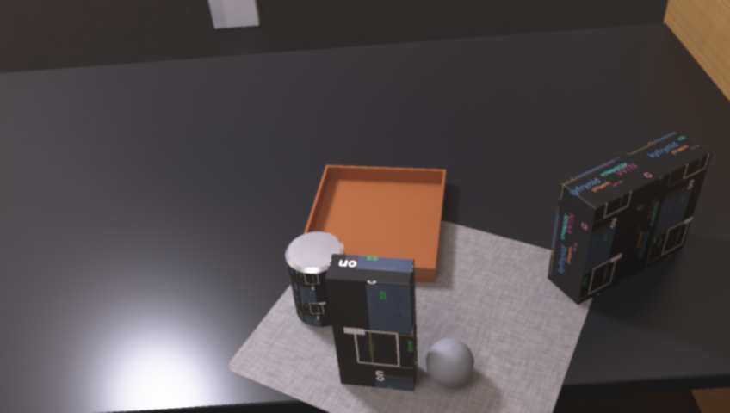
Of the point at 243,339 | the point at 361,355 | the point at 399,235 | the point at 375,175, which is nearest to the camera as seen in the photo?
the point at 361,355

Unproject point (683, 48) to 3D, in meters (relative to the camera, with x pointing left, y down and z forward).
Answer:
(-0.648, -0.321, 1.412)

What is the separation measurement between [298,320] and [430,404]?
0.710ft

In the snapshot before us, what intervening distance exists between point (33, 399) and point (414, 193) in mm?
609

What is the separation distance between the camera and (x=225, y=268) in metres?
1.012

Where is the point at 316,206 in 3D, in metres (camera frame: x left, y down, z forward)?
(0.075, 0.001, 1.069)

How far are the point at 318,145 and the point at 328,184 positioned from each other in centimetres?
12.0

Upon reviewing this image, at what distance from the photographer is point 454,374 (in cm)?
79.5

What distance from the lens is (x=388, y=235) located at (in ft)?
3.405

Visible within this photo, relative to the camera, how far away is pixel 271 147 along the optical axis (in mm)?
1242

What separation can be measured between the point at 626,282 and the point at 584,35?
2.390 feet

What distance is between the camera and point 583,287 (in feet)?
2.931

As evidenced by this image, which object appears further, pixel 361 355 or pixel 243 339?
pixel 243 339

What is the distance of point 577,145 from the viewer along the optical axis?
118.3 centimetres

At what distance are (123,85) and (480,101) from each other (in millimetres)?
741

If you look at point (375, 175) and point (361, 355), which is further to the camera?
point (375, 175)

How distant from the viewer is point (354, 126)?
1275 mm

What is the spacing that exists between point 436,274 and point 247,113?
1.852 feet

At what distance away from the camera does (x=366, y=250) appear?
39.98 inches

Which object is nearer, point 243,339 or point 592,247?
point 592,247

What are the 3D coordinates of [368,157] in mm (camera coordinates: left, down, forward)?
(-7, -86, 1200)

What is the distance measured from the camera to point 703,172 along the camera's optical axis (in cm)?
88.8

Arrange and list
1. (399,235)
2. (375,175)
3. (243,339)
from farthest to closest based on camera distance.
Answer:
(375,175) > (399,235) > (243,339)
